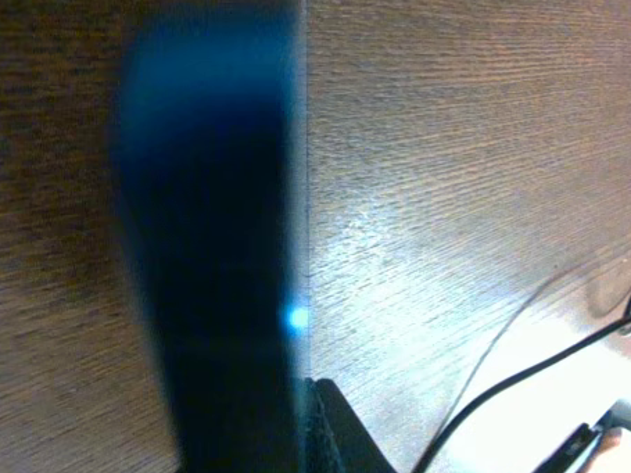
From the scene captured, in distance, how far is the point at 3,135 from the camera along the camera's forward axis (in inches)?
2.54

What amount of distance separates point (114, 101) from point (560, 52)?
0.487ft

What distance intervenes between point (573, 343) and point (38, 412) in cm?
36.2

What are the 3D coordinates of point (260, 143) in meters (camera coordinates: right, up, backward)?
(-0.011, 0.019, -0.090)

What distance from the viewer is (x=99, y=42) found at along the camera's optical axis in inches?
2.66

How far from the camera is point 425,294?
16.6 cm

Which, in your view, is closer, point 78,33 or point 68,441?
point 78,33

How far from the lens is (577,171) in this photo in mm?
207

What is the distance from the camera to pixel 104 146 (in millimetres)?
74

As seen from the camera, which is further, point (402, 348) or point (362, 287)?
point (402, 348)

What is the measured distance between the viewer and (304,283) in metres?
0.12

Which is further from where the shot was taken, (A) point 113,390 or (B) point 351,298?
(B) point 351,298

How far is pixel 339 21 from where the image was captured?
0.310 ft

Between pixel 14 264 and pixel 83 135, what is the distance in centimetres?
2.5

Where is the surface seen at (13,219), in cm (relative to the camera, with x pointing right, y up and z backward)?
(-4.8, 0.3, -7.0)

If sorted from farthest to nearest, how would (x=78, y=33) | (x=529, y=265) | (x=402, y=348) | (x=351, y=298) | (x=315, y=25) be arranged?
1. (x=529, y=265)
2. (x=402, y=348)
3. (x=351, y=298)
4. (x=315, y=25)
5. (x=78, y=33)

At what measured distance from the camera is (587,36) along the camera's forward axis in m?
0.16

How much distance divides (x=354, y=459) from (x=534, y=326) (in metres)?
0.24

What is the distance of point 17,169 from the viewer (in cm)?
6.7

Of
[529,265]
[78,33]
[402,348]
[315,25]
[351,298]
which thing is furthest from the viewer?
[529,265]

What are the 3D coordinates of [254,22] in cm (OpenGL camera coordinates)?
(-1.1, 3.8, -8.0)

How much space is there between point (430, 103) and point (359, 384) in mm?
100

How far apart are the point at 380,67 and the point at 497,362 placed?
0.20 metres
